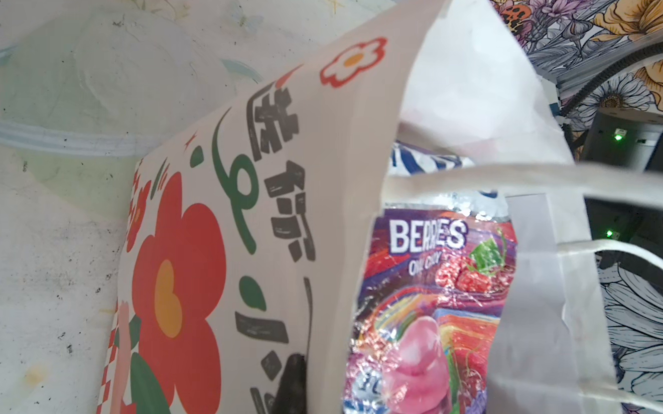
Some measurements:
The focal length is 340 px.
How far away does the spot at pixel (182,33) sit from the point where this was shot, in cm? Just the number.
33.2
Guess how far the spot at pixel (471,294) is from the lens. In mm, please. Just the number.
150
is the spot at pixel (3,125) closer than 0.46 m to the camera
Yes.
